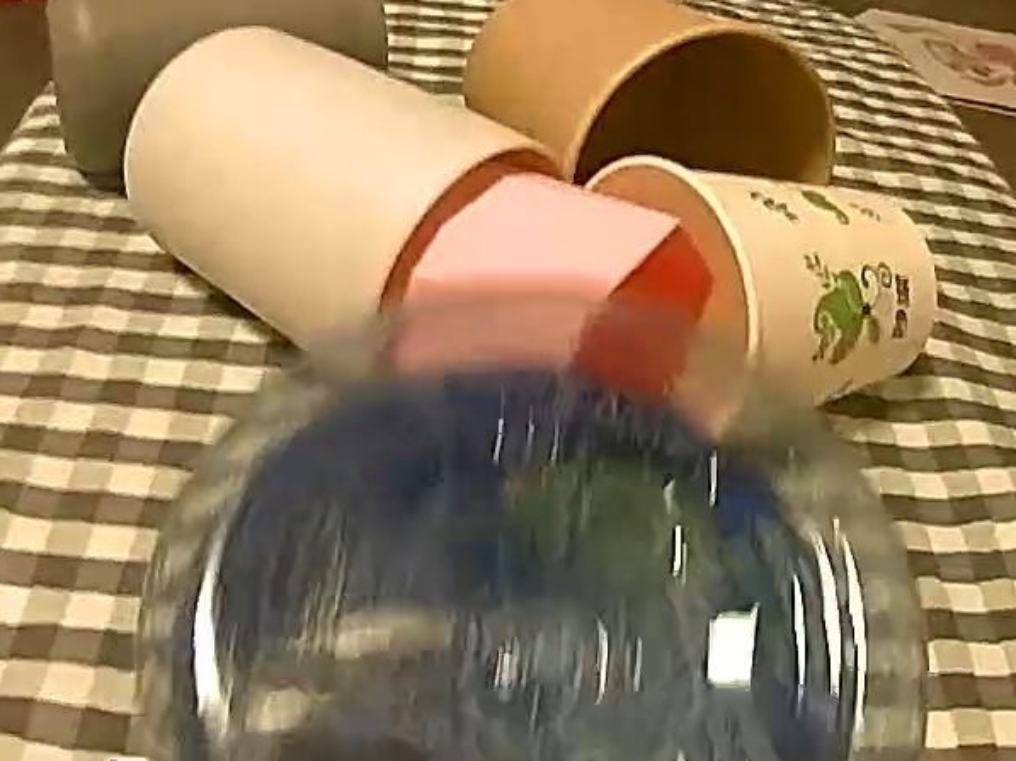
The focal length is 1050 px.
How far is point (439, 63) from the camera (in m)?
0.397
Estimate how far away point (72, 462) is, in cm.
23.4
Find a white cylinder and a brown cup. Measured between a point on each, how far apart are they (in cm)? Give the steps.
White cylinder: pixel (285, 169), depth ~ 22.6 cm
Brown cup: pixel (596, 68), depth ~ 24.5 cm
Offset across the image ~ 8.0 cm
Depth offset = 24.5 - 22.6 = 1.9 cm
Straight-line distance = sqrt(offset across the image**2 + depth offset**2) = sqrt(8.0**2 + 1.9**2) = 8.2 cm
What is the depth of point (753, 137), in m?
0.285
